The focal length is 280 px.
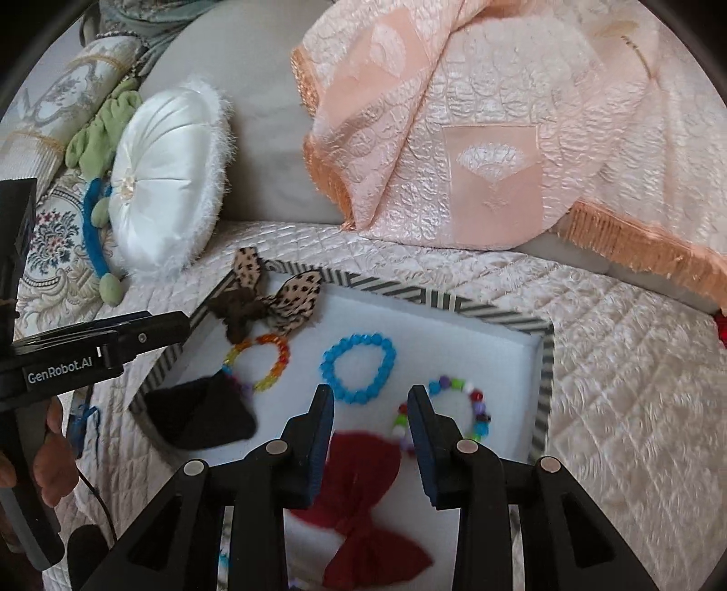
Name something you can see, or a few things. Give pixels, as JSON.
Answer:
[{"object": "pale pink quilted sofa cover", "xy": [614, 364]}]

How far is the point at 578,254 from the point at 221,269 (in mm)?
477

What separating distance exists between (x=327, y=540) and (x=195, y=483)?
13.6cm

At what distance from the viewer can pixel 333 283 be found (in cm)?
27.2

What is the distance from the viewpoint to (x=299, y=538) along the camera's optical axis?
0.149 meters

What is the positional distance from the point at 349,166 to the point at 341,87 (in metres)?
0.102

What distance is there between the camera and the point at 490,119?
0.198 meters

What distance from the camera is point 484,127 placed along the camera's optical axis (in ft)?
0.679

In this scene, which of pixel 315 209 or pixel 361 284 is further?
pixel 315 209

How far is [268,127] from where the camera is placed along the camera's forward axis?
1.105ft

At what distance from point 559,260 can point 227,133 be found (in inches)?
19.52

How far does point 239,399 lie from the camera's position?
7.88 inches

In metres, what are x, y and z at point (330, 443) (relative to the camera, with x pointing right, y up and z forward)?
(-0.023, -0.078, 0.170)

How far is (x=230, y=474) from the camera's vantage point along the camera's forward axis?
6.7 centimetres

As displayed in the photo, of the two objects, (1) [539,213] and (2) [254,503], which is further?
(1) [539,213]

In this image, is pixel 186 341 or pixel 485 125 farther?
pixel 186 341

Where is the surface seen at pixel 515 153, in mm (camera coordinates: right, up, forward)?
(142, 160, 202)

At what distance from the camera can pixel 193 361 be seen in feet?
0.874
